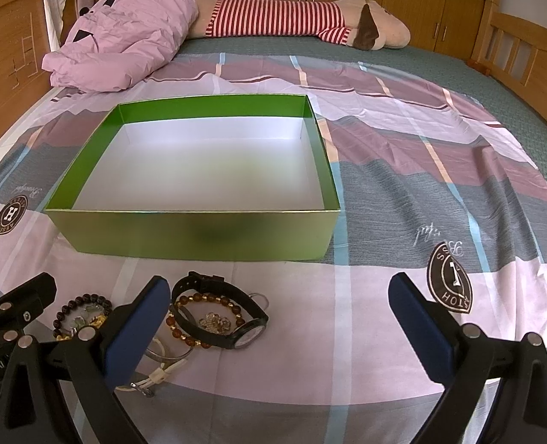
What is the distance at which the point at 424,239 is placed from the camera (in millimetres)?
248

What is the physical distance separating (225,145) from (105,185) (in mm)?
177

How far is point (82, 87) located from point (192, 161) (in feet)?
1.496

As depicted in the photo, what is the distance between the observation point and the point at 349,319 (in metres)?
0.213

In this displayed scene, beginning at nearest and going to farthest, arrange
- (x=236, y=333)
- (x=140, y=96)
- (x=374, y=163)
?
1. (x=236, y=333)
2. (x=374, y=163)
3. (x=140, y=96)

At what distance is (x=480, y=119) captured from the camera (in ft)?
1.516

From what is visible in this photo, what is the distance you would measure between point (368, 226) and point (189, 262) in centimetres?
18.9

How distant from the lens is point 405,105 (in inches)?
18.93

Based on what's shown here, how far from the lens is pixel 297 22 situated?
778mm

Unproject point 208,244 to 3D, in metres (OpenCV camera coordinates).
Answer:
(-0.056, 0.019, 0.221)

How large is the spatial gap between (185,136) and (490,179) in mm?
482

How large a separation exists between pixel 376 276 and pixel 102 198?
33.2 cm

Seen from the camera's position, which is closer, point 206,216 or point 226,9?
point 206,216

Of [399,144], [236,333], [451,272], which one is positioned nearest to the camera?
[236,333]

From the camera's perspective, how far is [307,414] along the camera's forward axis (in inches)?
6.33

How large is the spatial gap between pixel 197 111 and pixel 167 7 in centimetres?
60.2

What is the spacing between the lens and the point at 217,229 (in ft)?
0.669

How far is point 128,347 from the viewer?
68 mm

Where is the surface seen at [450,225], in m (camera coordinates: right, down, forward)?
(0.221, 0.009, 0.278)

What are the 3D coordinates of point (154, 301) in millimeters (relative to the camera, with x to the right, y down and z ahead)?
(-44, 30, 89)

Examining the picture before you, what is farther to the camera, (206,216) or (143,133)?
(143,133)

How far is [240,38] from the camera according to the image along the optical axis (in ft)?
2.611
